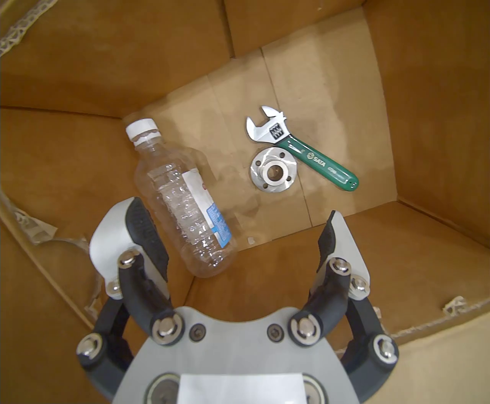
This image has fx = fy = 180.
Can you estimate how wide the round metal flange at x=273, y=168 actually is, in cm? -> Roughly 5.5 cm.
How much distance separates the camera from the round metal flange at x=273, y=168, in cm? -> Roughly 22.6 cm.
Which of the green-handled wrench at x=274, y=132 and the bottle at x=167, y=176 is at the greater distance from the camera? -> The green-handled wrench.
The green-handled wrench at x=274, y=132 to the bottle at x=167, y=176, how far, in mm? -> Roughly 127 mm.
